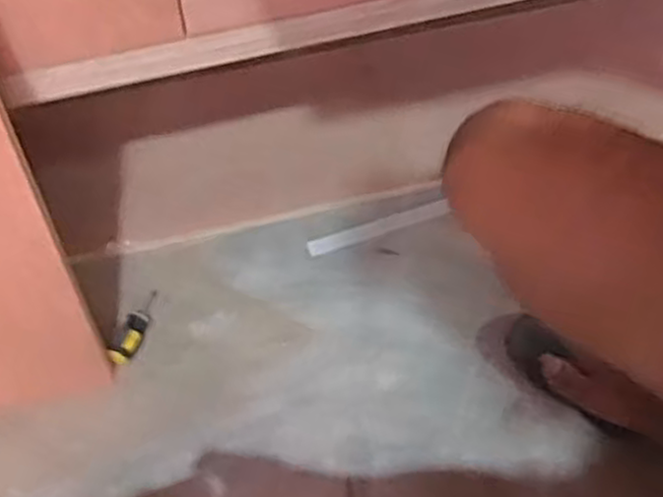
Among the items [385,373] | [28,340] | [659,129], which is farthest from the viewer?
[659,129]

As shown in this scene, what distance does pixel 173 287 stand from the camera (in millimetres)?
929

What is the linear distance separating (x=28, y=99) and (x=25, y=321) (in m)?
0.24

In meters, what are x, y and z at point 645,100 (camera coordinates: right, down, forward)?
(0.419, -0.201, 1.078)

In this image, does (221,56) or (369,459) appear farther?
(369,459)

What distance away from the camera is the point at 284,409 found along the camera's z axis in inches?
33.52

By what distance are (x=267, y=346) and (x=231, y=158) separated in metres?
0.26

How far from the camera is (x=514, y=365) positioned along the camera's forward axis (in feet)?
2.86

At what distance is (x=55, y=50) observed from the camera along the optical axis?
643mm

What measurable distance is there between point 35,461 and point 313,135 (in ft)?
1.70

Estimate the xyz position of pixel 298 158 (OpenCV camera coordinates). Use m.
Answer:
(-0.046, -0.117, 0.996)

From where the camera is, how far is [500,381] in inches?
33.97

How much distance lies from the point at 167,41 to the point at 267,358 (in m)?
0.39

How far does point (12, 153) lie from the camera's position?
0.62 m

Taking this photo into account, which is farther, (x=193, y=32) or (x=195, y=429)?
(x=195, y=429)

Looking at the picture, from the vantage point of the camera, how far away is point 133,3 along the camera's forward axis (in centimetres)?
63.6

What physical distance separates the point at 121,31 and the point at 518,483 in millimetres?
582

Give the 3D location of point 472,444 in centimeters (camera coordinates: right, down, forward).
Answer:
(14.2, 20.1, 83.0)

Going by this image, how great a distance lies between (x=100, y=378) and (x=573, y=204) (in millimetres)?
570

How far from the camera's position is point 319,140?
1.00m

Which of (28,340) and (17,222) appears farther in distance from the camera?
(28,340)

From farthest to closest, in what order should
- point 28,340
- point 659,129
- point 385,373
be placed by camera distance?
1. point 659,129
2. point 385,373
3. point 28,340

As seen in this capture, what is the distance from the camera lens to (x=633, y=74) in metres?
1.10
